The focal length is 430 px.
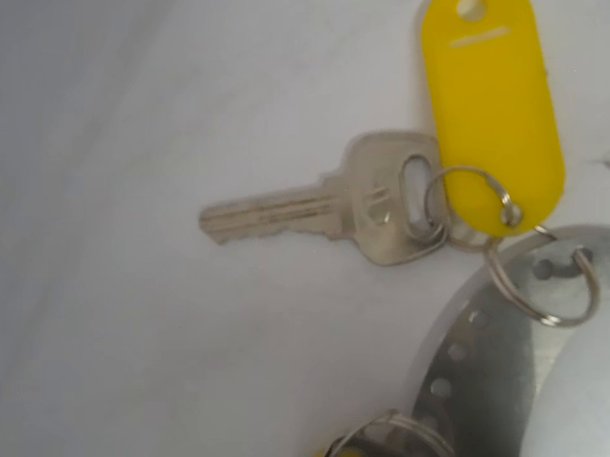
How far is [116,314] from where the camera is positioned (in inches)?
4.26

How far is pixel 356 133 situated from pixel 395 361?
0.154 feet

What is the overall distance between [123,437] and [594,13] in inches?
5.29

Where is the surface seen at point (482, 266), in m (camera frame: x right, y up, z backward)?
(0.038, -0.007, -0.085)

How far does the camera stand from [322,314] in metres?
0.095

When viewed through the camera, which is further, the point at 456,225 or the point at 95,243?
the point at 95,243

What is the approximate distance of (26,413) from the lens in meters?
0.115

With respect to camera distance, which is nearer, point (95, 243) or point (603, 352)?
point (603, 352)

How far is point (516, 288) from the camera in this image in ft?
0.268

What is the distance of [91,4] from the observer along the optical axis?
0.350 feet

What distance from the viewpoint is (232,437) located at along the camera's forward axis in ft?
0.335

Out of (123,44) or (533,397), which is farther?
(123,44)

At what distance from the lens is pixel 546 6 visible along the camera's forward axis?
8.1 cm

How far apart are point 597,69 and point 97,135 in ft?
0.349

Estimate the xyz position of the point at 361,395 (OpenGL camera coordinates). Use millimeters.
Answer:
(13, -35, -94)

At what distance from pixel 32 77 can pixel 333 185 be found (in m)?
0.068

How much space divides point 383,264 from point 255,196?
1.22 inches

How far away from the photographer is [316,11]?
3.69 inches

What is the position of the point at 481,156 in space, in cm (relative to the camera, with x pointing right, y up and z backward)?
(3.4, 1.3, -7.9)

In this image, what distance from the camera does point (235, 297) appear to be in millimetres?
101

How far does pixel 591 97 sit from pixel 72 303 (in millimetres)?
120
